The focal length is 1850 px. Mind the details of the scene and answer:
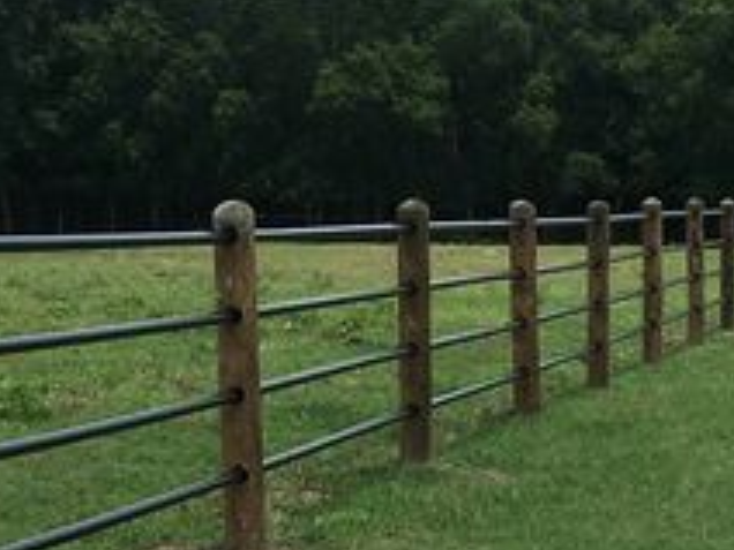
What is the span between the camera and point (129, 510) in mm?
5956

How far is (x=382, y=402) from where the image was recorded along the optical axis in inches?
449

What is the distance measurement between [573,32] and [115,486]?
7177cm

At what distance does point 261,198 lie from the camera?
250ft

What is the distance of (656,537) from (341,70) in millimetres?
68396

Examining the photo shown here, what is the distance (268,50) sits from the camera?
78.6m

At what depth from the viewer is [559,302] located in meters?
22.0

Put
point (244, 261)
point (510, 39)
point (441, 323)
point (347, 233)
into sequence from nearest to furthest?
point (244, 261) → point (347, 233) → point (441, 323) → point (510, 39)

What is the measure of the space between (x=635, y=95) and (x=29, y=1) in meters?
25.9

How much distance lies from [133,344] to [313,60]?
64366 mm

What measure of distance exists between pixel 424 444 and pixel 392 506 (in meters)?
1.33

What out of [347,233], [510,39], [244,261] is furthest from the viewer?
[510,39]

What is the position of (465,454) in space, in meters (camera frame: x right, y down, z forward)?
(0.51, 0.92, 9.43)

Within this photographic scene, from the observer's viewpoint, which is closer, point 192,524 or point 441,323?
point 192,524

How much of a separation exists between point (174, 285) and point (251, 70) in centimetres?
5870

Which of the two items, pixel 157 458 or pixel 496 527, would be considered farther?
pixel 157 458

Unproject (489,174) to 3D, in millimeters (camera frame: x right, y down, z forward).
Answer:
(5190, -4233, 78269)

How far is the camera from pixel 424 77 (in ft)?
249

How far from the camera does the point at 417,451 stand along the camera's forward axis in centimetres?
921

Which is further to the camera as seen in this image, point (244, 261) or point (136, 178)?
point (136, 178)

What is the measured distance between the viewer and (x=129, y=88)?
78510 millimetres

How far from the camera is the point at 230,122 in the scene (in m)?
76.0

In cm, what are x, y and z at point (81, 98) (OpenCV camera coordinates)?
(-1200, -741, 7765)
